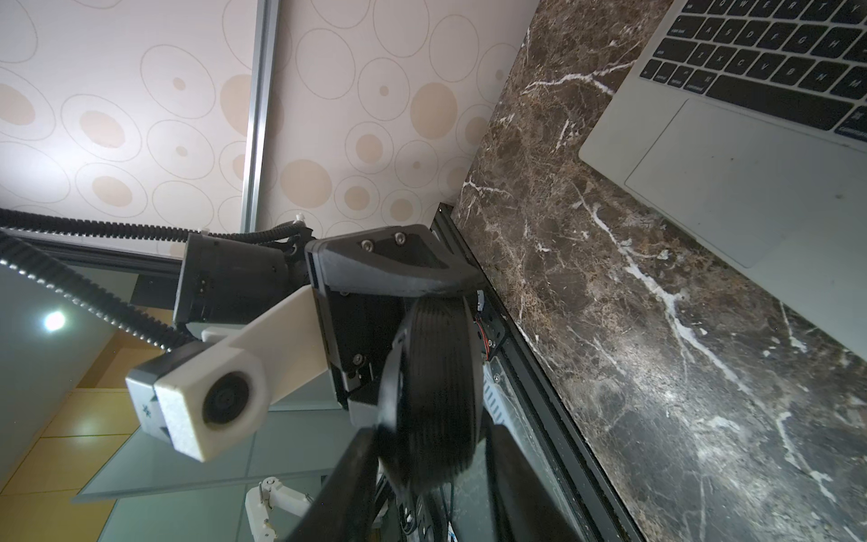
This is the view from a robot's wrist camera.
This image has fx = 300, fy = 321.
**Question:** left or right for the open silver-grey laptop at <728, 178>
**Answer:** Right

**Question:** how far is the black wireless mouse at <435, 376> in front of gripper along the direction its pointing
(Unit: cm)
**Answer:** 1.5 cm

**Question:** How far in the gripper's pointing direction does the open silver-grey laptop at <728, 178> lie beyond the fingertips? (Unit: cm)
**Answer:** 19.1 cm

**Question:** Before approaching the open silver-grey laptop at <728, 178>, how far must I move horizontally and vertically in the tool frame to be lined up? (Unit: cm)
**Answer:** Right: 23.9 cm, up: 4.0 cm

